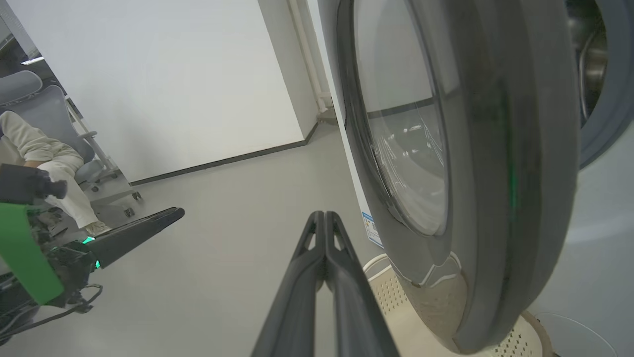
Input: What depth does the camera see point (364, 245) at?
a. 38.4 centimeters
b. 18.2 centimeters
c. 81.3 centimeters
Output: c
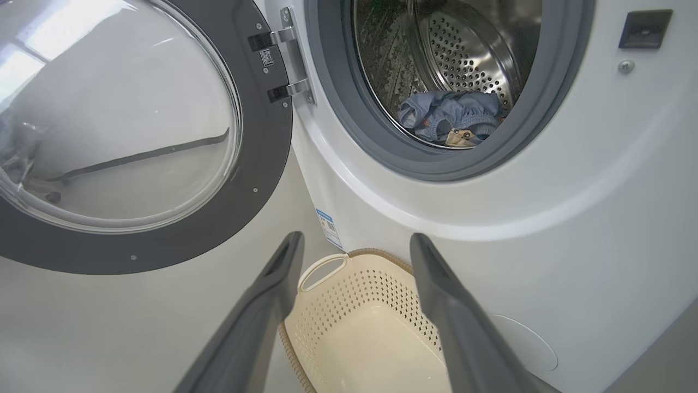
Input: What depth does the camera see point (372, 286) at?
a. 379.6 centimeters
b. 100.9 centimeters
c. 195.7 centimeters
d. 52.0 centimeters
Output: d
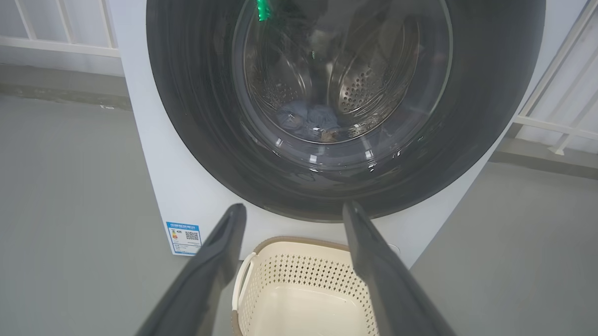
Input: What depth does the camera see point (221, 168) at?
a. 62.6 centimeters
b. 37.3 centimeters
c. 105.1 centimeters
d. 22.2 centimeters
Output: b
